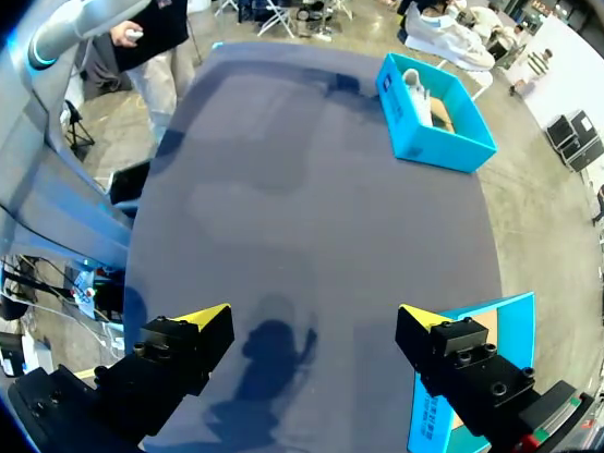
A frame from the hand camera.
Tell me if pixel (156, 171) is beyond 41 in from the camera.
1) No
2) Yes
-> 1) No
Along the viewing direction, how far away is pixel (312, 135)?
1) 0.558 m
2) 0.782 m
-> 1) 0.558 m
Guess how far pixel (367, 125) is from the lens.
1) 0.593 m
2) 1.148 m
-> 1) 0.593 m
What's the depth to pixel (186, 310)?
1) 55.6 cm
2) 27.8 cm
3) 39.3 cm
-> 3) 39.3 cm
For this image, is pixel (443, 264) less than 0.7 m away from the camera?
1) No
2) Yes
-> 2) Yes
